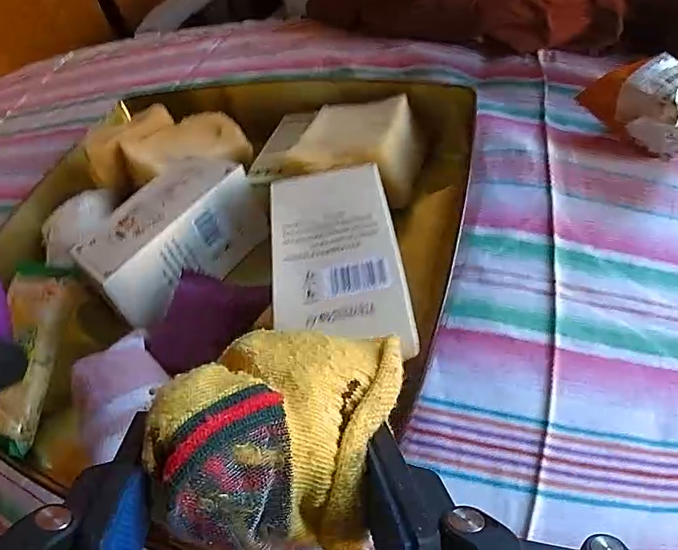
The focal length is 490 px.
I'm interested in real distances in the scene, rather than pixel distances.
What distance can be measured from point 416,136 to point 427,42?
18.9 cm

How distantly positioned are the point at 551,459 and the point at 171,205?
0.707ft

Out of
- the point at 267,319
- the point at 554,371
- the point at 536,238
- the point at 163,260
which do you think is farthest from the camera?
the point at 536,238

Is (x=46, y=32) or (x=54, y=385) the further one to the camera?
(x=46, y=32)

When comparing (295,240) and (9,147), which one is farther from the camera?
(9,147)

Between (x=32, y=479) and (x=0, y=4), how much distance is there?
3.536ft

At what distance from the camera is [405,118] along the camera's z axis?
268 mm

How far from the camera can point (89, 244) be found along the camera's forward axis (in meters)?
0.24

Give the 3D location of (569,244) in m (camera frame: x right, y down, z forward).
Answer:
(0.128, -0.017, 0.250)

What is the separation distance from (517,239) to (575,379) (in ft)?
0.28

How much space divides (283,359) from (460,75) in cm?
33.9

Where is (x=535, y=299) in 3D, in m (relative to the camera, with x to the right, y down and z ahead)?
(0.098, 0.011, 0.231)

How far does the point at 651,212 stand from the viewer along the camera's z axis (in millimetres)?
260

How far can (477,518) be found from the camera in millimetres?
79

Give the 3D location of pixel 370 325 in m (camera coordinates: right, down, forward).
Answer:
(0.011, 0.017, 0.167)

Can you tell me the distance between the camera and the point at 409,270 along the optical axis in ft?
0.83

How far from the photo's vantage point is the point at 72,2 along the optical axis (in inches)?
37.58

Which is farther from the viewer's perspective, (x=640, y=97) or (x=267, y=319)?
(x=640, y=97)

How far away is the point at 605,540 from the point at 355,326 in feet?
0.36

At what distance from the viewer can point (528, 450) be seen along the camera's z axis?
0.607 ft

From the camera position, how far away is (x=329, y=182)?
0.21m

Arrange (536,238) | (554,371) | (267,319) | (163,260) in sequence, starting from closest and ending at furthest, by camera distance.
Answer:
(267,319), (554,371), (163,260), (536,238)

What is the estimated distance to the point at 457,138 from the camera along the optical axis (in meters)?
0.29
